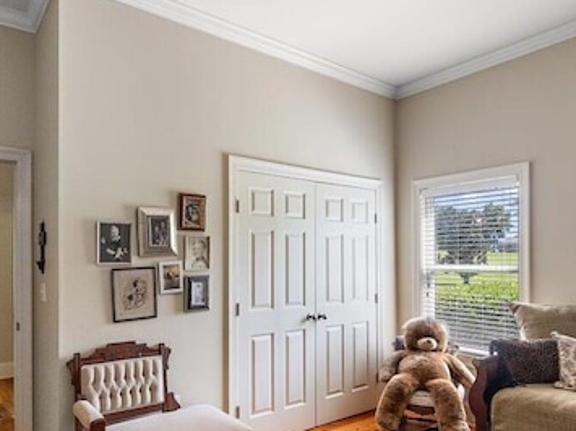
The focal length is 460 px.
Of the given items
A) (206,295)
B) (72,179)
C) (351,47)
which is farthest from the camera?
(351,47)

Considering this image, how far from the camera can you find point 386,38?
11.8ft

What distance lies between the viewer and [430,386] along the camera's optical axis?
3206mm

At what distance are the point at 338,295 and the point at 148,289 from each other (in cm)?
167

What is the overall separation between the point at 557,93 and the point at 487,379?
212cm

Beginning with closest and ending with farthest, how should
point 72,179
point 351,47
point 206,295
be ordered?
point 72,179, point 206,295, point 351,47

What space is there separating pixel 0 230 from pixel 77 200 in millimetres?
3391

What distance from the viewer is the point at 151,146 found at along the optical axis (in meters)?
2.89

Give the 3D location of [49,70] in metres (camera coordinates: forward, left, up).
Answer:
(2.75, 1.40, 0.83)

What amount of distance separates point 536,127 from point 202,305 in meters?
2.73

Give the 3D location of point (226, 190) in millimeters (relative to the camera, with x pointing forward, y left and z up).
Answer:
(3206, 431, 159)

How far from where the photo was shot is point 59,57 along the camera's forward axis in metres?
2.59

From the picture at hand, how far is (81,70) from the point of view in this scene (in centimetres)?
267

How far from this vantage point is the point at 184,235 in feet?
9.80

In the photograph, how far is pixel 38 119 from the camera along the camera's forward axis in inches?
119

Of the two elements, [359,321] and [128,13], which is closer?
[128,13]

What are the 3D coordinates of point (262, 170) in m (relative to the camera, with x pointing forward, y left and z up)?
(3.40, 0.20, 0.31)

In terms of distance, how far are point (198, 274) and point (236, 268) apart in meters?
0.29

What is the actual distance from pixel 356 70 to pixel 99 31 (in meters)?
2.14

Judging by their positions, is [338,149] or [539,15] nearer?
[539,15]

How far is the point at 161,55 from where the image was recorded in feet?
9.88

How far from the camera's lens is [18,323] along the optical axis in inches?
116

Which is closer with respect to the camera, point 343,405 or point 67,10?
point 67,10
